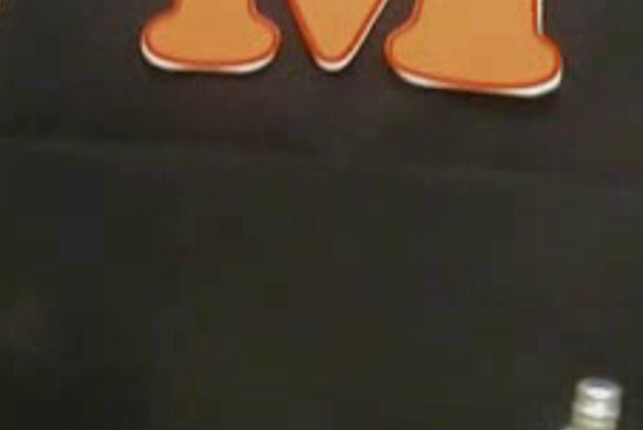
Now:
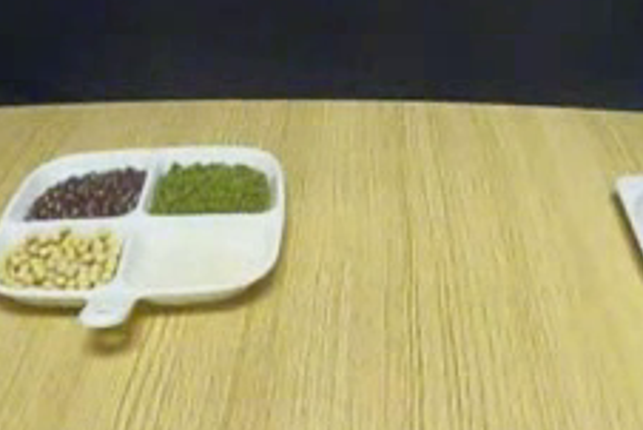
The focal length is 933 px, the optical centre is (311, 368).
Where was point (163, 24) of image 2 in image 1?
[65, 404]
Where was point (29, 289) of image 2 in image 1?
out of view
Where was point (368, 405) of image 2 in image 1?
out of view
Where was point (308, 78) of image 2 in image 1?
out of view
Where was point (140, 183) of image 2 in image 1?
out of view
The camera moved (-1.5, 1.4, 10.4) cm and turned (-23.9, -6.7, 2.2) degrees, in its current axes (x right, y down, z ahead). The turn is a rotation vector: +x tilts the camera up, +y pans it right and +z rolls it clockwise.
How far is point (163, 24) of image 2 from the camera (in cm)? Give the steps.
Same point in image 1: (65, 404)
Lens distortion: too large to triangulate
Depth ≈ 68.0 cm
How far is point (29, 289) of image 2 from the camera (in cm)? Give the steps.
Same point in image 1: out of view, so can't triangulate
Depth ≈ 43.1 cm
